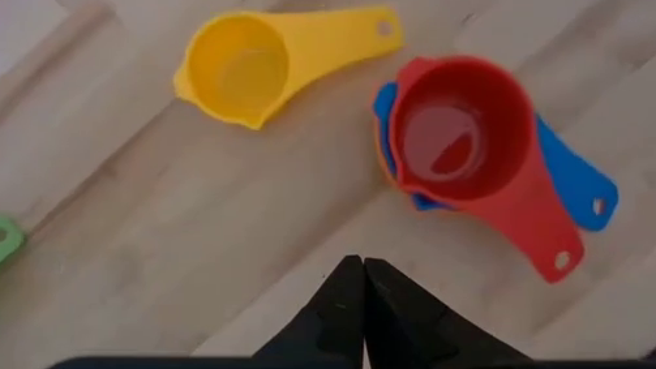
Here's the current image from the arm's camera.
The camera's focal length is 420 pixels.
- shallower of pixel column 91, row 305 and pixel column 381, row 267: pixel column 381, row 267
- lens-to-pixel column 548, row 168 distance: 222 mm
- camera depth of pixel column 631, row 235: 275 mm
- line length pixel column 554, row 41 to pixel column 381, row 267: 254 mm
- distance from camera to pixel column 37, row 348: 290 mm
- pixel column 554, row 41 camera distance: 279 mm
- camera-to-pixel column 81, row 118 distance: 291 mm
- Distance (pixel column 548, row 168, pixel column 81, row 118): 296 mm
